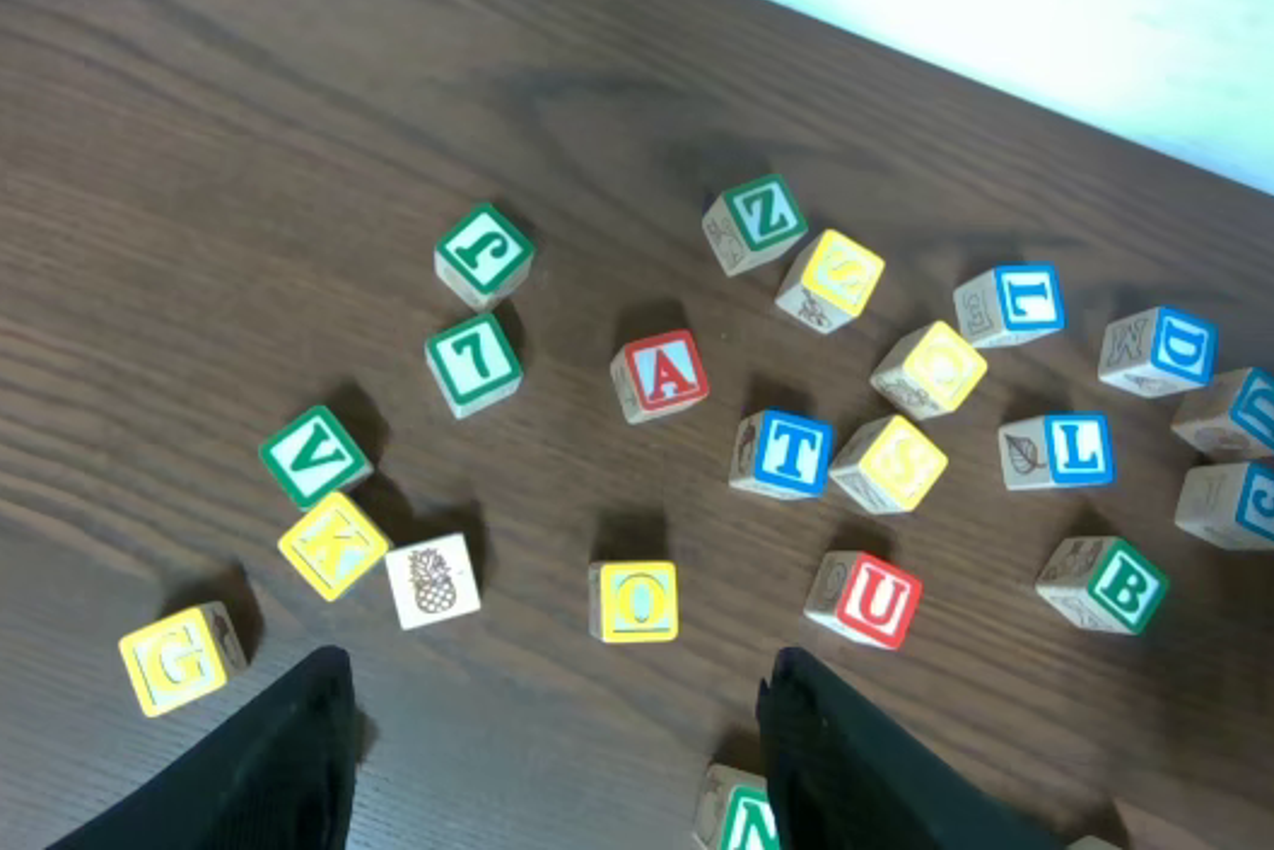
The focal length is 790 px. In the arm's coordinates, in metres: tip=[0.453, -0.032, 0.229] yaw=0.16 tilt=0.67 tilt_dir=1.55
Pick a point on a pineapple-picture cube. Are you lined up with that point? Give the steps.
Pineapple-picture cube: at (428, 568)
Spot straight below the gripper: (469, 612)
Error right in the picture ≈ -0.016 m
Error up in the picture ≈ 0.016 m
Picture right, in the arm's axes = (cos(yaw), sin(yaw)) = (cos(0.16), sin(0.16)) = (0.987, 0.159)
Picture up, in the arm's axes = (-sin(yaw), cos(yaw)) = (-0.159, 0.987)
Move = error right × picture right + error up × picture up = -0.016 × (0.987, 0.159) + 0.016 × (-0.159, 0.987) = (-0.018, 0.013) m
Target = tip + move = (0.453, -0.032) + (-0.018, 0.013) = (0.435, -0.019) m
Distance to move = √((-0.018)² + 0.013²) = 0.022 m
Lined up (within 0.02 m)? 0.022 ≥ 0.02, so no
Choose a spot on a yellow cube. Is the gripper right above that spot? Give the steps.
Yellow cube: at (630, 583)
Spot straight below the gripper: (469, 612)
Error right in the picture ≈ 0.062 m
Error up in the picture ≈ 0.011 m
Picture right, in the arm's axes = (cos(yaw), sin(yaw)) = (cos(0.16), sin(0.16)) = (0.987, 0.159)
Picture up, in the arm's axes = (-sin(yaw), cos(yaw)) = (-0.159, 0.987)
Move = error right × picture right + error up × picture up = 0.062 × (0.987, 0.159) + 0.011 × (-0.159, 0.987) = (0.059, 0.021) m
Target = tip + move = (0.453, -0.032) + (0.059, 0.021) = (0.512, -0.011) m
Distance to move = √(0.059² + 0.021²) = 0.063 m
Lined up (within 0.02 m)? 0.063 ≥ 0.02, so no
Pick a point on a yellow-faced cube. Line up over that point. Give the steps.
Yellow-faced cube: at (336, 544)
Spot straight below the gripper: (469, 612)
Error right in the picture ≈ -0.050 m
Error up in the picture ≈ 0.024 m
Picture right, in the arm's axes = (cos(yaw), sin(yaw)) = (cos(0.16), sin(0.16)) = (0.987, 0.159)
Picture up, in the arm's axes = (-sin(yaw), cos(yaw)) = (-0.159, 0.987)
Move = error right × picture right + error up × picture up = -0.050 × (0.987, 0.159) + 0.024 × (-0.159, 0.987) = (-0.053, 0.016) m
Target = tip + move = (0.453, -0.032) + (-0.053, 0.016) = (0.400, -0.016) m
Distance to move = √((-0.053)² + 0.016²) = 0.055 m
Lined up before the move (within 0.02 m)? 0.055 ≥ 0.02, so no
